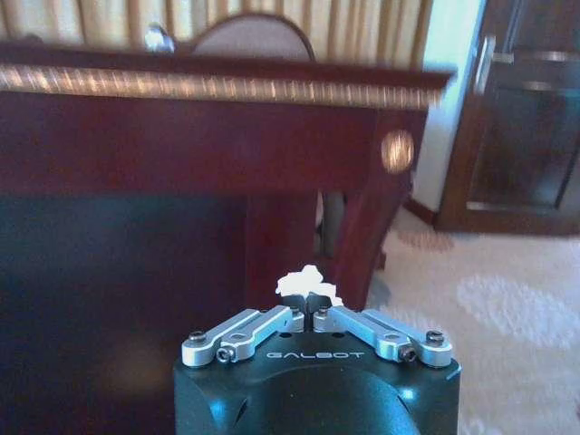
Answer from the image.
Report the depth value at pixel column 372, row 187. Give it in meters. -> Looks like 0.456 meters.
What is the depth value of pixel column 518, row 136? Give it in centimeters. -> Depth: 182.1 centimeters.
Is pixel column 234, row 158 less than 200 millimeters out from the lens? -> no
